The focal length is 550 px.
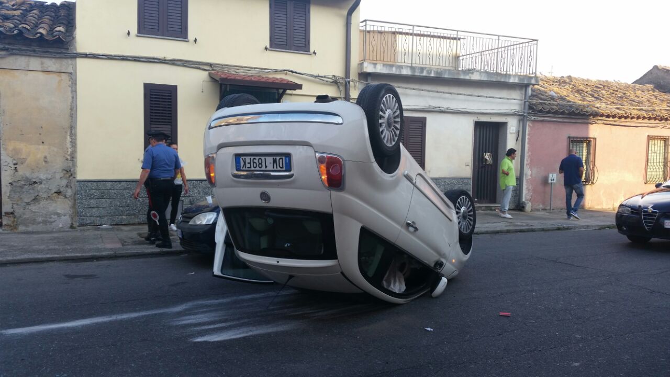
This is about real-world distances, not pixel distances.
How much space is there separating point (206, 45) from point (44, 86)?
10.7 feet

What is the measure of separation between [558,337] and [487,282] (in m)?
1.98

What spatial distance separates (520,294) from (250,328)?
3.06m

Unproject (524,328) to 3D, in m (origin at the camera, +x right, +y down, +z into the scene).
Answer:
(1.67, 1.24, 4.82)

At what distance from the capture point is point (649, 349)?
434cm

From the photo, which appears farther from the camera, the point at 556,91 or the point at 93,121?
the point at 556,91

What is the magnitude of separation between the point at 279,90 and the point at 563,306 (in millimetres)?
8162

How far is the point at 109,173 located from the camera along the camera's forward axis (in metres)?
10.9

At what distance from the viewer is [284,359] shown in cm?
402

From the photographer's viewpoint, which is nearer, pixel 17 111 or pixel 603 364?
pixel 603 364

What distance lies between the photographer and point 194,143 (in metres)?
11.7

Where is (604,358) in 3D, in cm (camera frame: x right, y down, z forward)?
(203, 128, 411)

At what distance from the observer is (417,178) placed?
5141 millimetres

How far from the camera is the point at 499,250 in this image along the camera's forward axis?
29.5 ft

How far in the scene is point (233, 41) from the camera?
11.9m

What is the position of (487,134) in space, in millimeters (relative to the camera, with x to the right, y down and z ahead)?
(4239, -1496, 15219)

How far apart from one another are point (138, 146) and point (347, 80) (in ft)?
16.4

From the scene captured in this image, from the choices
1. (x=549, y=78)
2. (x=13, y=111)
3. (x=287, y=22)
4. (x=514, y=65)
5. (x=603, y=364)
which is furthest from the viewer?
(x=549, y=78)

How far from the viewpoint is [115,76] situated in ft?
35.7

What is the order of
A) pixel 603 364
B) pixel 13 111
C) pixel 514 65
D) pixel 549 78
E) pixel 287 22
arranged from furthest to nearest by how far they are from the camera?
pixel 549 78 > pixel 514 65 > pixel 287 22 > pixel 13 111 > pixel 603 364

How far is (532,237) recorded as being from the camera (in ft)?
35.2

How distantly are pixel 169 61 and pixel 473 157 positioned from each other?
8351 mm

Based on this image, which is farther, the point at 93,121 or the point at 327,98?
the point at 93,121
